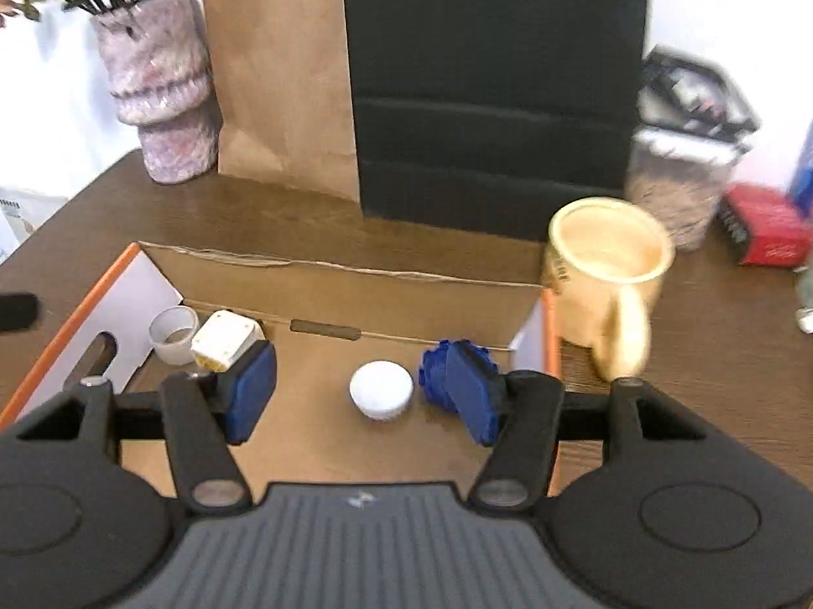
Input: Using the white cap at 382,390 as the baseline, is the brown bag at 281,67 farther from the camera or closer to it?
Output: farther
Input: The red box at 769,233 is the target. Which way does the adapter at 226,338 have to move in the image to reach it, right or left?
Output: right
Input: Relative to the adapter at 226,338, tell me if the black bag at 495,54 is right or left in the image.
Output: right
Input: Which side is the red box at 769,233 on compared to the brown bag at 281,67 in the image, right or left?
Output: right
